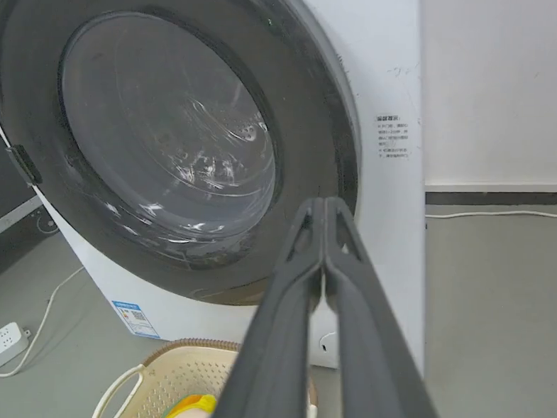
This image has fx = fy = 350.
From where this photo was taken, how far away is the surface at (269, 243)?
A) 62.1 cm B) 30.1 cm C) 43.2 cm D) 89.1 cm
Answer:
C) 43.2 cm
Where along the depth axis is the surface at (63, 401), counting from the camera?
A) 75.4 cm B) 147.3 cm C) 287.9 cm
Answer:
A) 75.4 cm
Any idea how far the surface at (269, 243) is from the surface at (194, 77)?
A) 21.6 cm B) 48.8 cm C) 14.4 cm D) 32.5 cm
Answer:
A) 21.6 cm
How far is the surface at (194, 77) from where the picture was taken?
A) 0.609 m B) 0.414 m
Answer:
B) 0.414 m
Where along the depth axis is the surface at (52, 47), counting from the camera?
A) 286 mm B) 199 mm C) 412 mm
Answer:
C) 412 mm
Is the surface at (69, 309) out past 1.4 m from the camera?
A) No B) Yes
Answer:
A) No
